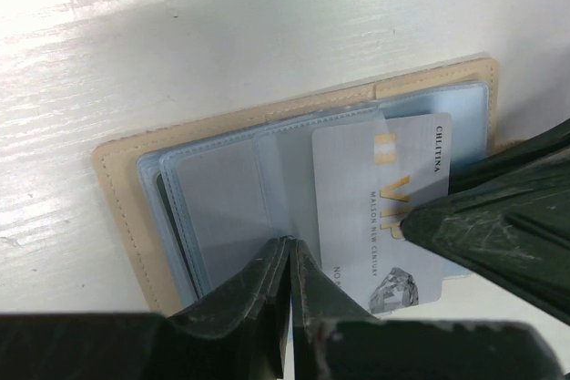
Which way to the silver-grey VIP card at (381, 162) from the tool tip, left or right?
Right, that's it.
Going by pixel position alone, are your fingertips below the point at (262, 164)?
Yes.
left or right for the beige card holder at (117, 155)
Left, no doubt.
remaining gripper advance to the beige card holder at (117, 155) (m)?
Roughly 0.009 metres ahead of the tips.
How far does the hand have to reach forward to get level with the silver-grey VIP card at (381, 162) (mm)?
About 22 millimetres along the axis.
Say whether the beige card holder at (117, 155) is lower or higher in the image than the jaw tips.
In the image, the beige card holder at (117, 155) appears higher than the jaw tips.
